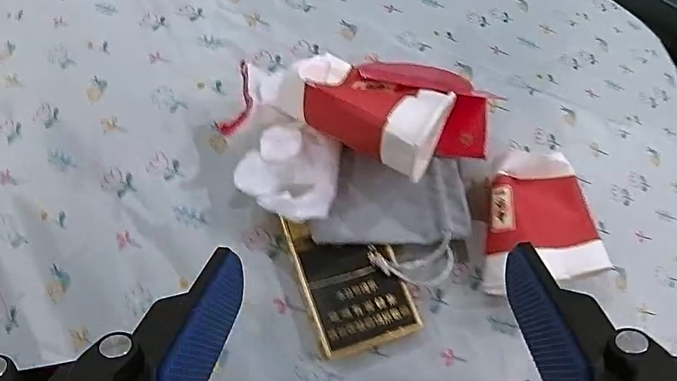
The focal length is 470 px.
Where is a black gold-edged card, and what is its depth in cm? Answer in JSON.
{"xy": [363, 302], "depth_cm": 23.4}
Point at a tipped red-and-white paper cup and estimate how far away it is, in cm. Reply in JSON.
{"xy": [544, 222], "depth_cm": 26.1}
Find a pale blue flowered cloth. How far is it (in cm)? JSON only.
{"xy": [68, 60], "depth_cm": 28.3}
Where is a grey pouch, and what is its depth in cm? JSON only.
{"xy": [393, 215], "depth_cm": 26.0}
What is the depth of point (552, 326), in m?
0.087
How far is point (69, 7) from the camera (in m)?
0.308
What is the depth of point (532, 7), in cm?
44.0
